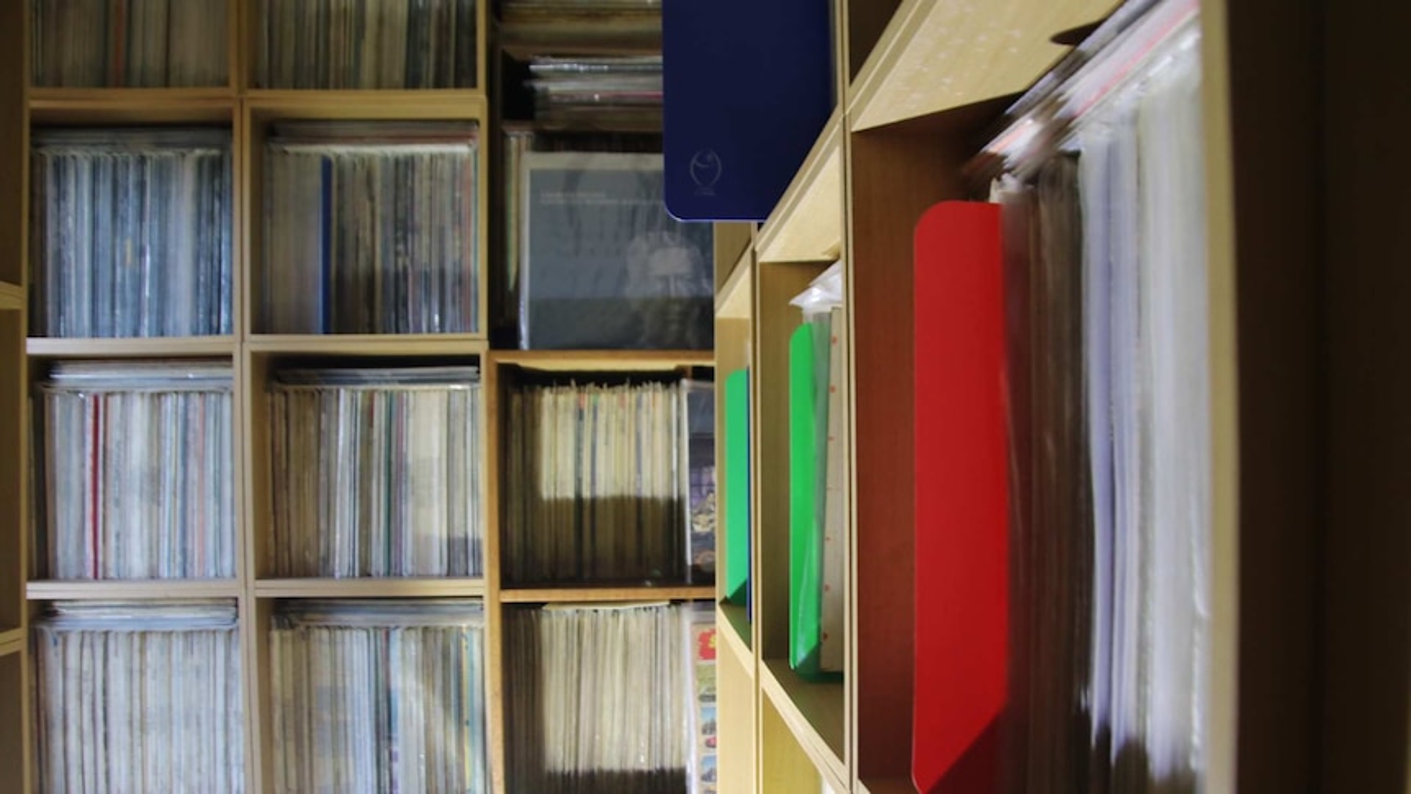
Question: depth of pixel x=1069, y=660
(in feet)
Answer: 2.8

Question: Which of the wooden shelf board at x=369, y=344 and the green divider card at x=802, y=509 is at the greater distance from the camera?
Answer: wooden shelf board

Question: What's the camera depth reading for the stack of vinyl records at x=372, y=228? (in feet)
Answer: 6.5

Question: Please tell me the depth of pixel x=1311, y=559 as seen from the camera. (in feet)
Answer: 2.3

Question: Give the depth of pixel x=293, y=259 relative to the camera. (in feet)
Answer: 6.4

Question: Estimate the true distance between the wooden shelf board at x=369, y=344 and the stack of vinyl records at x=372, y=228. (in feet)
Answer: 0.7

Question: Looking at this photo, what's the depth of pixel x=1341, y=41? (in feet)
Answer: 2.3

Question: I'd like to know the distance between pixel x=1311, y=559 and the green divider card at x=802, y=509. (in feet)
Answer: 1.9

